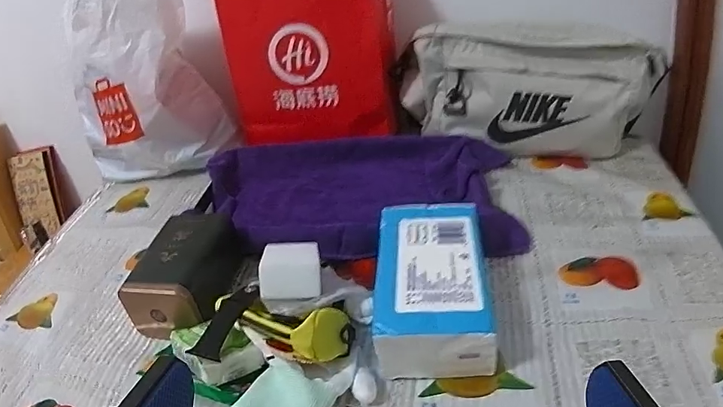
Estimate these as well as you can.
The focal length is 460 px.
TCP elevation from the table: 0.20 m.
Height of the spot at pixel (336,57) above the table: 0.15 m.
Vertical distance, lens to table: 0.30 m.
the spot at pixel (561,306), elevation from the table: 0.00 m.
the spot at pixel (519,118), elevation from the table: 0.06 m.
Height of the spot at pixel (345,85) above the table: 0.11 m.
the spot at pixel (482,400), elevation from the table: 0.00 m.
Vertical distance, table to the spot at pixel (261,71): 0.14 m.
